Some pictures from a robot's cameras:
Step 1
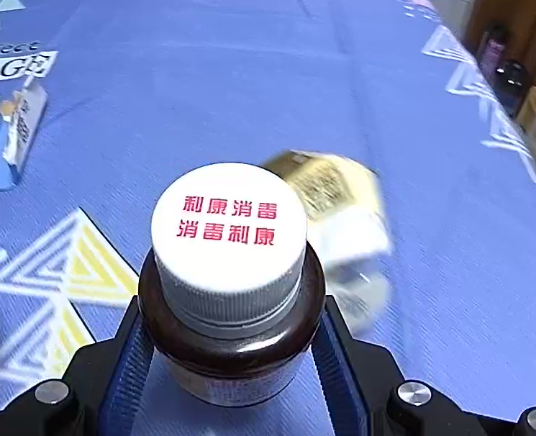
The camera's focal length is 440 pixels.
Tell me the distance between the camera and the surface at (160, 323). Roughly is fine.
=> Around 4 inches
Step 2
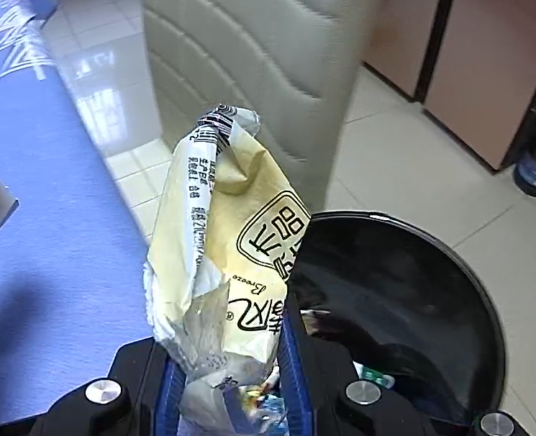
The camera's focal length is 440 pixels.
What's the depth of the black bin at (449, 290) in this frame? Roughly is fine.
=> Around 13 inches
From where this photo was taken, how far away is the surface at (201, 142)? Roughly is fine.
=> Around 4 inches
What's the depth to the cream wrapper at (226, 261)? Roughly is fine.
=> Around 4 inches
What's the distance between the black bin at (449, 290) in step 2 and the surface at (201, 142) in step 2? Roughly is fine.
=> Around 12 inches
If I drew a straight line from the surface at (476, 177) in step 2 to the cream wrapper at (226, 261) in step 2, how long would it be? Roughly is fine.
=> Around 59 inches
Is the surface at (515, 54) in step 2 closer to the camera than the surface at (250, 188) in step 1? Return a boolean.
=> False
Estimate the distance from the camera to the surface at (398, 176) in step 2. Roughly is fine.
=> Around 54 inches
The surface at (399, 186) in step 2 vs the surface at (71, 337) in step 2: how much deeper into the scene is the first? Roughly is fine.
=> Around 45 inches
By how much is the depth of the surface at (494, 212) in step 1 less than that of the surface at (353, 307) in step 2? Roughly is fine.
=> 7 inches
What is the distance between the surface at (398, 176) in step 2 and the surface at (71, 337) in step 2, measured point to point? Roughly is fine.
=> Around 51 inches
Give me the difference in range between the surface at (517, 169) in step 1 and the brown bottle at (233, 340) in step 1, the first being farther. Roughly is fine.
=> Around 7 inches
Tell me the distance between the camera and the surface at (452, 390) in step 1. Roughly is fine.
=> Around 7 inches
